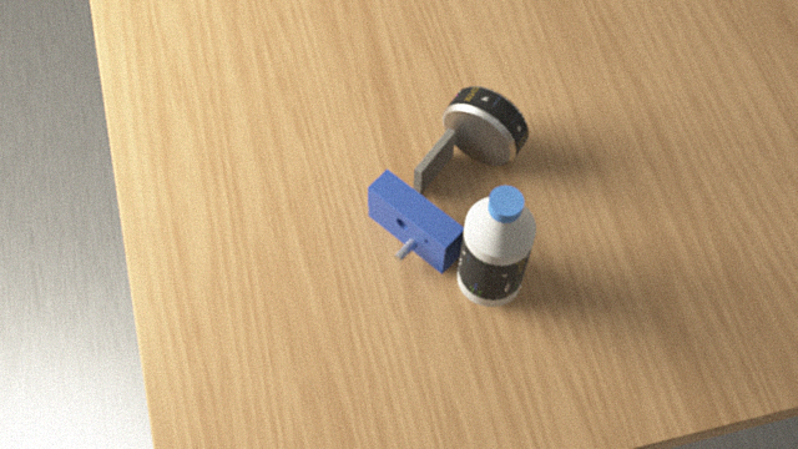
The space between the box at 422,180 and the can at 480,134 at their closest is 0.5 cm.
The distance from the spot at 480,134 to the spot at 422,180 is 7.4 cm.
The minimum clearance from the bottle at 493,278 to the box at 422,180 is 8.2 cm.
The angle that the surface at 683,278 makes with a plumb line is 90 deg.
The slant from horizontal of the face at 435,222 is 0 deg.
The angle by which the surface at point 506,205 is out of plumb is 90 deg.
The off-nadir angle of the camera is 29 deg.
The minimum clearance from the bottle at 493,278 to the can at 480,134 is 8.4 cm.
